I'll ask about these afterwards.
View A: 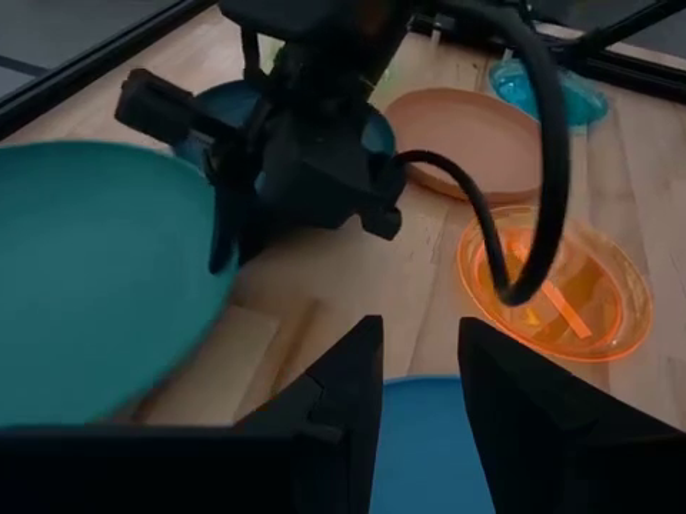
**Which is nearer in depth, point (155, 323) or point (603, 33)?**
point (155, 323)

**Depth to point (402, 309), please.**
around 32.7 cm

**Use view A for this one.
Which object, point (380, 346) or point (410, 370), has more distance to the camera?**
point (410, 370)

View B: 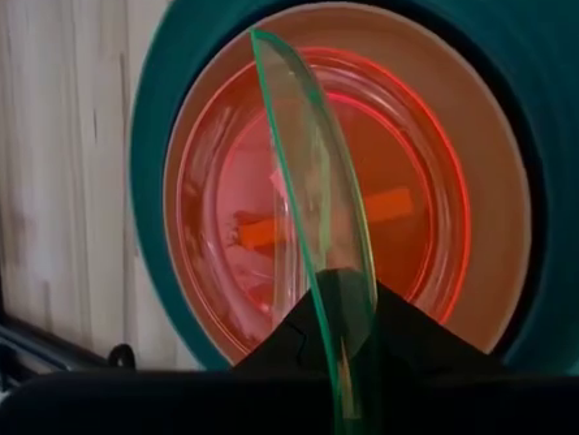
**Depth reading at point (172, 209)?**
around 23.1 cm

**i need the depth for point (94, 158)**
around 33.4 cm

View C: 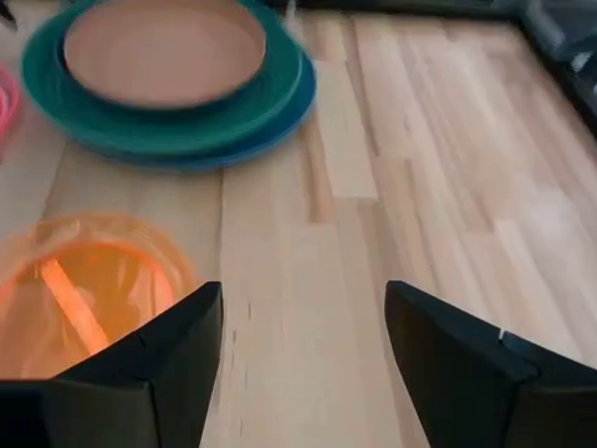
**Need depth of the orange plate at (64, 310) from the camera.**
around 25.8 cm

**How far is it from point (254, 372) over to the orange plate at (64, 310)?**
around 13.4 cm

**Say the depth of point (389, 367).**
around 27.1 cm

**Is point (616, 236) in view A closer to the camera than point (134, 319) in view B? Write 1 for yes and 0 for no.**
0

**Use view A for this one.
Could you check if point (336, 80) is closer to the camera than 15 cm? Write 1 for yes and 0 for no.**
0

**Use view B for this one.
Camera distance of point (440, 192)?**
around 16.3 cm

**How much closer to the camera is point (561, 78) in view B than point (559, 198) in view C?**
24.7 cm

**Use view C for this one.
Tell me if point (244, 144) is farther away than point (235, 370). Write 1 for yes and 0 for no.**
1

